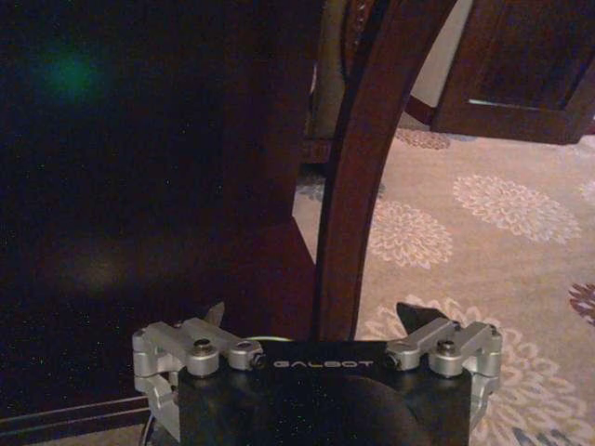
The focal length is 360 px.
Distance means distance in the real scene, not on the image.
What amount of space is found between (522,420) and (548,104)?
167.0 centimetres

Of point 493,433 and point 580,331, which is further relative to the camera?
point 580,331

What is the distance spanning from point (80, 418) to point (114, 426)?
0.164ft

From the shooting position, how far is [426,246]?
997 mm

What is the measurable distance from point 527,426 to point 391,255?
446mm

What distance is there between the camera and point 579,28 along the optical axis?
151.7cm

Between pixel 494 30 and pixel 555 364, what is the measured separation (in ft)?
4.585

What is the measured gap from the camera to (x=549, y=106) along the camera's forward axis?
174.9 cm

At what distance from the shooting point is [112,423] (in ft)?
1.741

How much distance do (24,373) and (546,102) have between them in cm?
217.1

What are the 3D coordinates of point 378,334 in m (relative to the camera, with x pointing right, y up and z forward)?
(0.173, -0.222, 0.743)

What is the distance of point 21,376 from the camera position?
520mm

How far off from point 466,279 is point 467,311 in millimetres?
113

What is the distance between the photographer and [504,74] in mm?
1648

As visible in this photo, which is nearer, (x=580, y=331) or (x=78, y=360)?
(x=78, y=360)

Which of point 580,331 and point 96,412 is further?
point 580,331

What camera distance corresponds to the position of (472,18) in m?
1.499

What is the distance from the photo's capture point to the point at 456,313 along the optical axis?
2.700 ft

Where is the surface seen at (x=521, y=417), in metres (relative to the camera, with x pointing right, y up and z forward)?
(0.397, -0.337, 0.632)

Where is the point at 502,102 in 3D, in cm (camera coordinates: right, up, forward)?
(98.6, 58.3, 171.0)

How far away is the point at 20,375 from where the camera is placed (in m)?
0.521
